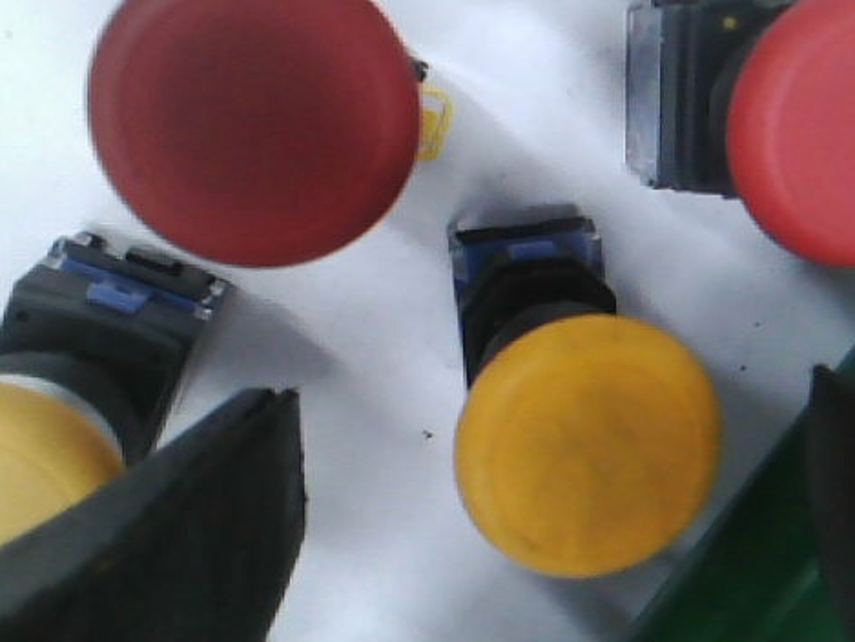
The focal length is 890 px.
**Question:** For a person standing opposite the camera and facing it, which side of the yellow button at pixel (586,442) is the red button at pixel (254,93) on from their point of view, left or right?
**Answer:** right

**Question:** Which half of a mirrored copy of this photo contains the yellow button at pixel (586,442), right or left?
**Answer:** left

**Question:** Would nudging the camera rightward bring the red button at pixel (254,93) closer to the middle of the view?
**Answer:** no

